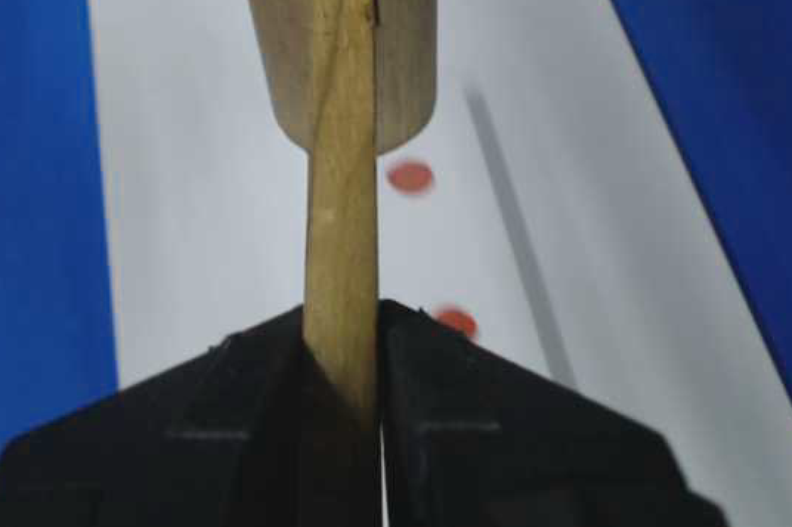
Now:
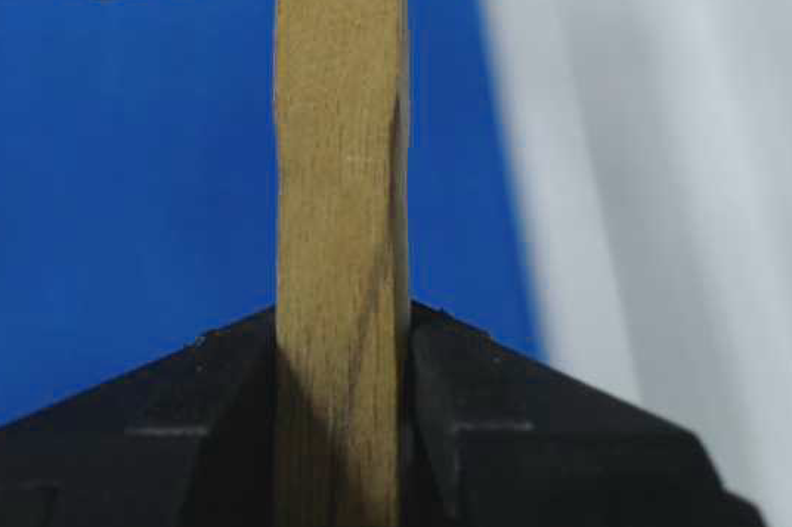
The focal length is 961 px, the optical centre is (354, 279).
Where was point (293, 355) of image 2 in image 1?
moved
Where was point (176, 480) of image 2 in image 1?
on the gripper
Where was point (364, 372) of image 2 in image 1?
moved
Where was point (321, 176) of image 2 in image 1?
moved
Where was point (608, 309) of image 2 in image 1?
hidden
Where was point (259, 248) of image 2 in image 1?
out of view
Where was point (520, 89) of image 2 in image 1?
[108, 226]
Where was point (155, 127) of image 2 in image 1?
out of view
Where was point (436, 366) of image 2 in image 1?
on the gripper
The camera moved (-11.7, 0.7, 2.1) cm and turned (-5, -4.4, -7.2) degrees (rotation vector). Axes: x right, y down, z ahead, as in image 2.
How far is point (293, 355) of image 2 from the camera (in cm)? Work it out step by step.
Match in image 1: it moved, so can't triangulate
Depth by eye ≈ 12.8 cm
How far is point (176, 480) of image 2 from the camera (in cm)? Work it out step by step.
Match in image 1: it moves with the camera, so can't triangulate
Depth by eye ≈ 7.7 cm
